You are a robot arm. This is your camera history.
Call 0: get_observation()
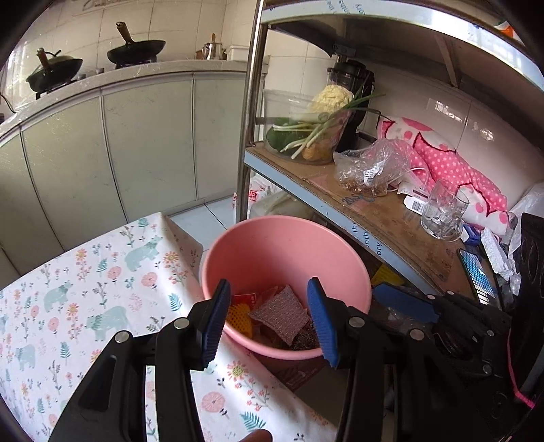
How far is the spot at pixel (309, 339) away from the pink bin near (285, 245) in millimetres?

167mm

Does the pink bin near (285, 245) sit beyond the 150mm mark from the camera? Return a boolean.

True

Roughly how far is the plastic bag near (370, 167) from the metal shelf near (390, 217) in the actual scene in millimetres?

96mm

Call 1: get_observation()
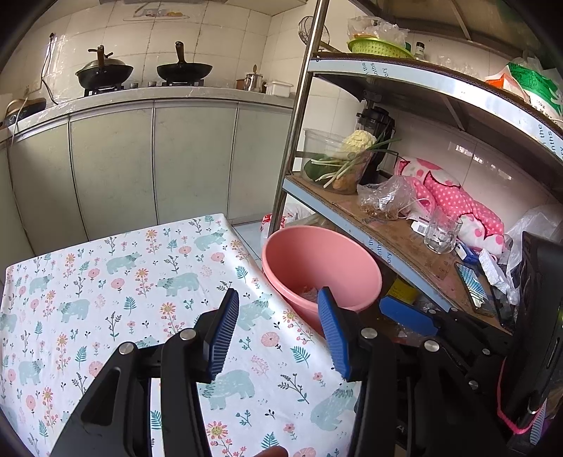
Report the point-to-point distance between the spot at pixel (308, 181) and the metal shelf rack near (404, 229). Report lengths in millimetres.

301mm

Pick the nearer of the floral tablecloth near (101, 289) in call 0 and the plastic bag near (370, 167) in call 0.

The floral tablecloth

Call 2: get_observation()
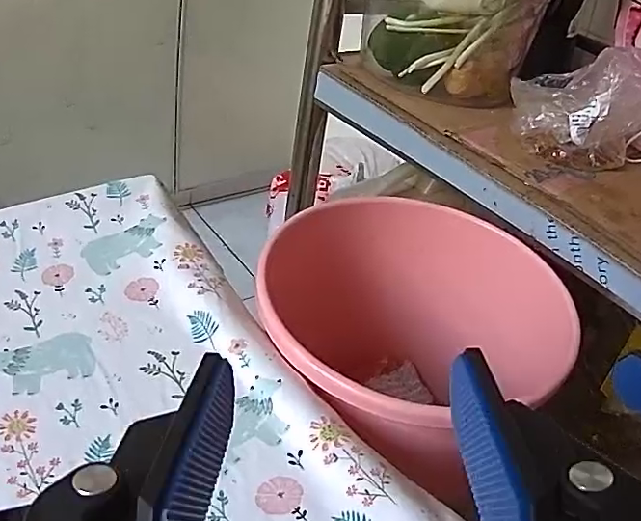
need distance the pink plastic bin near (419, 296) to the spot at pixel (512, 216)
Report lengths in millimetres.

110mm

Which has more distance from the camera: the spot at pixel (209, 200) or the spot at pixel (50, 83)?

The spot at pixel (209, 200)

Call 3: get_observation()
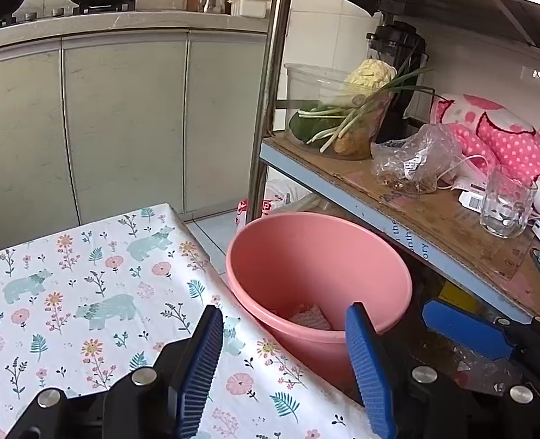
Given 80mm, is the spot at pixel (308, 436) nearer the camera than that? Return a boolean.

False

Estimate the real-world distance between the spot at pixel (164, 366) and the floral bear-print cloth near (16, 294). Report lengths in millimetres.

323mm

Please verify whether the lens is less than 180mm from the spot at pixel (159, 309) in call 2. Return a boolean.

False

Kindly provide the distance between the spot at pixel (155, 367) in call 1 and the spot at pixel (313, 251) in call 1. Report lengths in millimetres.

436mm

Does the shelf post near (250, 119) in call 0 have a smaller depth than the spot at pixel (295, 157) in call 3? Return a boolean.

True

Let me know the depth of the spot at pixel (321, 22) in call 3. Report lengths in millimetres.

955mm

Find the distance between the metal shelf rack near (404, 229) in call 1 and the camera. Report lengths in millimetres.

480mm

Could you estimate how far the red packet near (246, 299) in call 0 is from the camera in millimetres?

373mm

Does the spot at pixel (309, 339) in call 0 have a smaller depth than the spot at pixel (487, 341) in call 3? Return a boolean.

False

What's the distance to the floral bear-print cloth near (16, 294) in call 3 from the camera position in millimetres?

284mm

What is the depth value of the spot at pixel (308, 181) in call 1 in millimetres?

617mm

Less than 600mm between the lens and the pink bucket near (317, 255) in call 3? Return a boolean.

True

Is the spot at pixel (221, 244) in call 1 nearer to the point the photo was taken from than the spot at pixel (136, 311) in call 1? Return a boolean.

False

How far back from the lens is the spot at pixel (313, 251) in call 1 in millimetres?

480mm

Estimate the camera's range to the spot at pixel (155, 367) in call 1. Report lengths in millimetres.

62mm

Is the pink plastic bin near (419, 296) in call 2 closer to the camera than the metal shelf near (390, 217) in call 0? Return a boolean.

False

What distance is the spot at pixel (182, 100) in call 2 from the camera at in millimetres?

1112mm

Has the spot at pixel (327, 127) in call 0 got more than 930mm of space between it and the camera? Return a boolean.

False

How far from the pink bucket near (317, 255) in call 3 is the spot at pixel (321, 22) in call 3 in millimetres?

843mm

